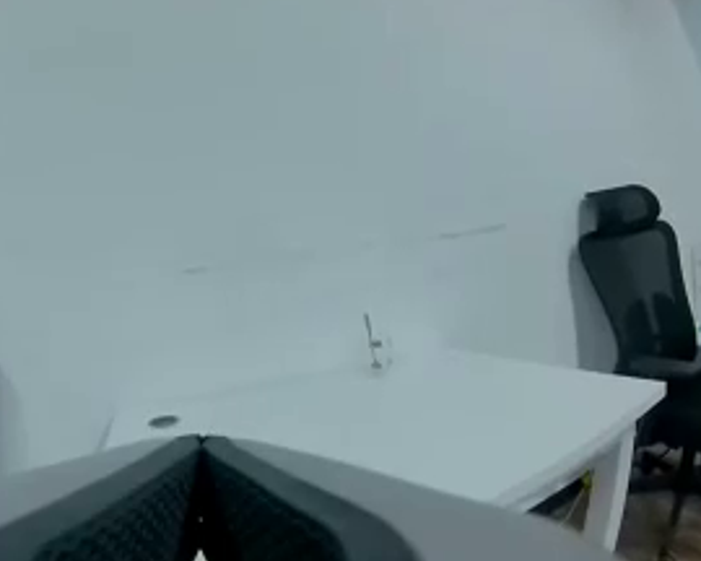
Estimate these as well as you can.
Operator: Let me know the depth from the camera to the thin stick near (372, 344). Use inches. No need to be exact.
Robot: 37 inches.
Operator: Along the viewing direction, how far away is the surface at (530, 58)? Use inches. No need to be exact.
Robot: 57 inches.
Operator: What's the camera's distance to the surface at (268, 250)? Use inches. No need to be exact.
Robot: 37 inches.
